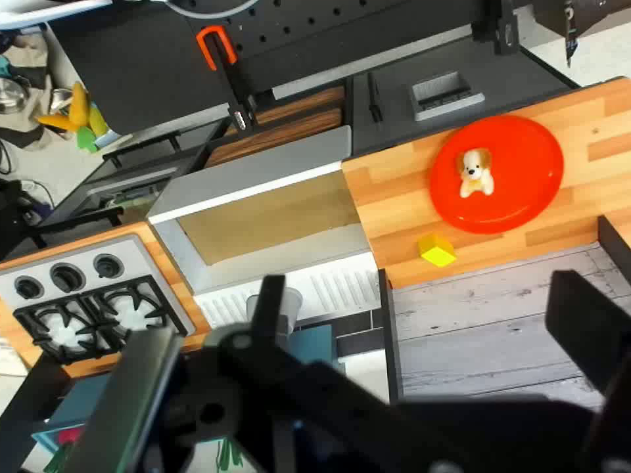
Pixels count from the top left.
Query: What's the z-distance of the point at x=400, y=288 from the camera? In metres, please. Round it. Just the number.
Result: 0.79
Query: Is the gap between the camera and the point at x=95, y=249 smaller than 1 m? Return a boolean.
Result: true
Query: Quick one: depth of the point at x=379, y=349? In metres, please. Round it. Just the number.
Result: 0.74
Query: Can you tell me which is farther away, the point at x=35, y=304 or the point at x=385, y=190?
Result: point at x=35, y=304
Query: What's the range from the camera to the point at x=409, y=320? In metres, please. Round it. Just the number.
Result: 0.73
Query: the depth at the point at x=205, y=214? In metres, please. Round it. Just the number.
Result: 0.87
